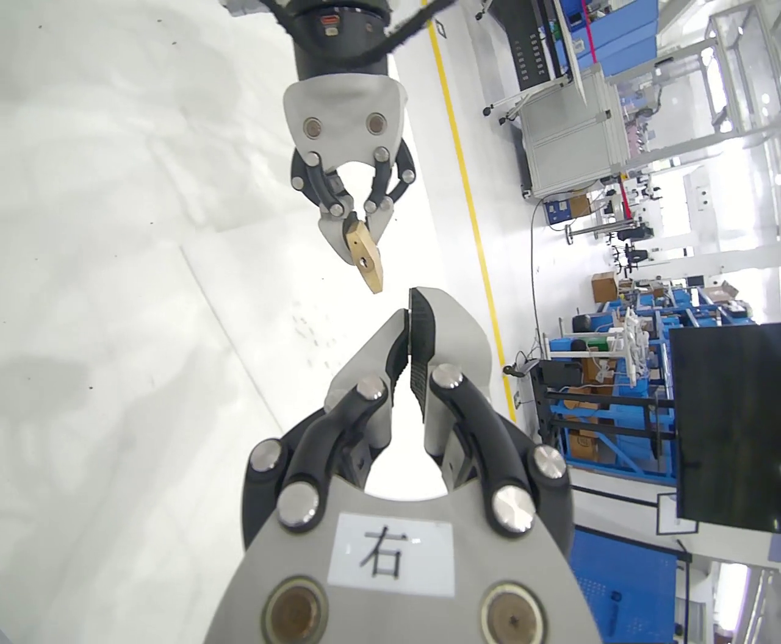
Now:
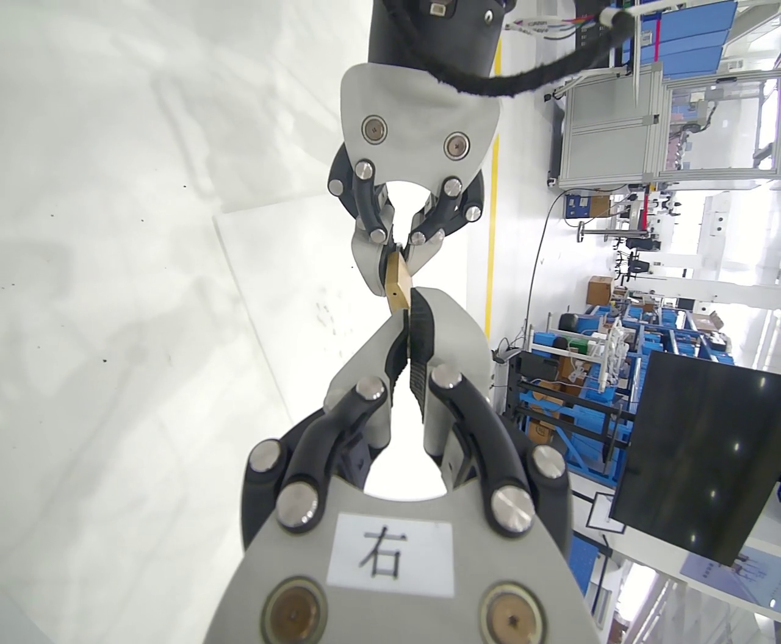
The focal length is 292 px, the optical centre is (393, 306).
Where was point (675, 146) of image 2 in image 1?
[635, 134]
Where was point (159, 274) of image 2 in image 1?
[135, 302]
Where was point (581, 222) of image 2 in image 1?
[566, 224]
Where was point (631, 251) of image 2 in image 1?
[625, 243]
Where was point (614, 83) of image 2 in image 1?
[560, 93]
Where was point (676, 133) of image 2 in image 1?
[632, 122]
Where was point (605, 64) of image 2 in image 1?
[547, 78]
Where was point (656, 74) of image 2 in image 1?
[597, 75]
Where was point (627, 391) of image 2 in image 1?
[661, 381]
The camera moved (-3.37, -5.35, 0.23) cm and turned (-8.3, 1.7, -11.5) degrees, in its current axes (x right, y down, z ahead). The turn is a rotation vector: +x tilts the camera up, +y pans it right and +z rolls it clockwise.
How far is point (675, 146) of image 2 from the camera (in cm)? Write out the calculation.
In image 1: (635, 134)
Lens distortion: too large to triangulate
Depth ≈ 218.0 cm
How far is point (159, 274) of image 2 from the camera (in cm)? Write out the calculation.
In image 1: (135, 302)
Lens distortion: too large to triangulate
Depth ≈ 21.0 cm
